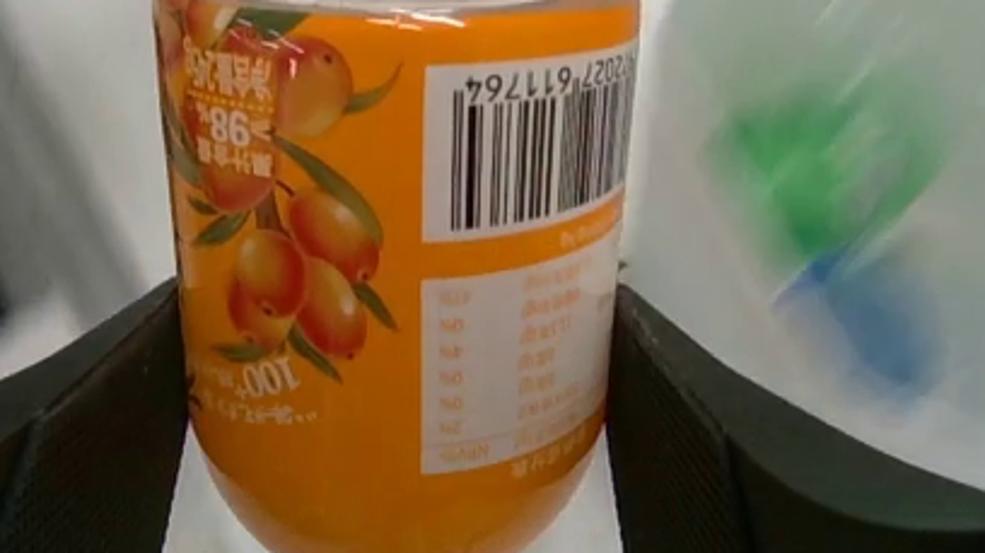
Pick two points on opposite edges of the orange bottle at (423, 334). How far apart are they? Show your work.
Physical size ≈ 5.6 cm
Edges: (187, 334), (609, 334)
Size in pixels = 609 - 187 = 422 px
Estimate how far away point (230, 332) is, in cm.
11.7
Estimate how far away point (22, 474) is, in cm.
8.6
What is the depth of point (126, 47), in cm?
54.5
